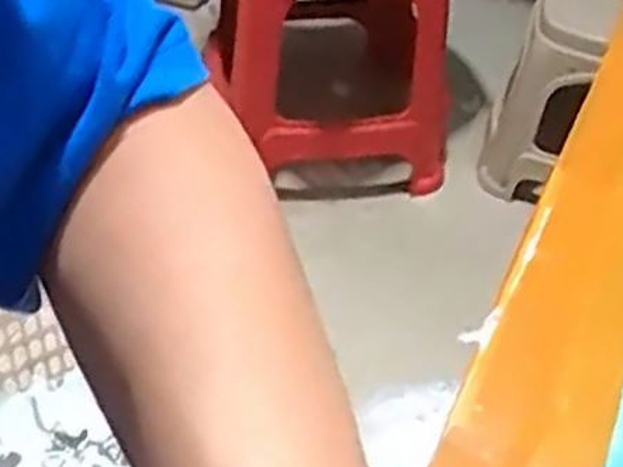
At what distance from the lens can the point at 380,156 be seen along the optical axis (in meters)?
1.341

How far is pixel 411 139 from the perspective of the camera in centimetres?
139.8

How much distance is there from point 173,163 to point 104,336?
0.052 m

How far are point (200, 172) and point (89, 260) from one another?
40mm

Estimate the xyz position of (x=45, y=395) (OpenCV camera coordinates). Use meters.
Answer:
(-0.299, 0.182, 1.100)

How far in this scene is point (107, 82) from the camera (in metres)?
0.261

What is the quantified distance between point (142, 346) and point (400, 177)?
4.074 feet

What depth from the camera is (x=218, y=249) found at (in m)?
0.253

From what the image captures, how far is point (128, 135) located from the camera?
268 mm

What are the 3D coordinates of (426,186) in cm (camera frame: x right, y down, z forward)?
(16.9, -7.1, 148.7)

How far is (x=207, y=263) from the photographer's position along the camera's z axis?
0.248 metres

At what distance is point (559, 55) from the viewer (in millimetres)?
1321

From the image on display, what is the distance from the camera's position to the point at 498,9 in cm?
163.3

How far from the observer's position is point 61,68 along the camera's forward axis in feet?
0.831

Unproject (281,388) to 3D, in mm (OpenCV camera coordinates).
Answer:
(-7, 34, 222)
